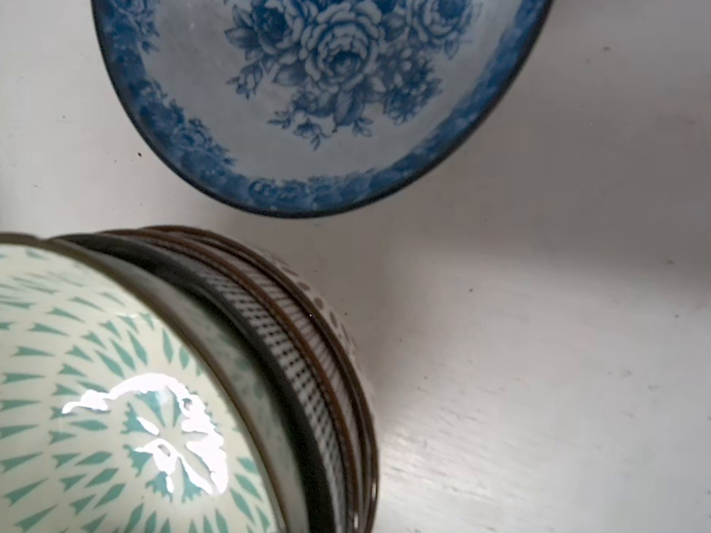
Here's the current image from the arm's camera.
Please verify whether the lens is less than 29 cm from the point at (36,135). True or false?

true

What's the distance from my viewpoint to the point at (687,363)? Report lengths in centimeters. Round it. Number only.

16

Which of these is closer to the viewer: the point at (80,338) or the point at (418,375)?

point at (80,338)

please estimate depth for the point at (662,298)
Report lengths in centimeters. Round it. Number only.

16

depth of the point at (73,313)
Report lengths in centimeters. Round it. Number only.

13

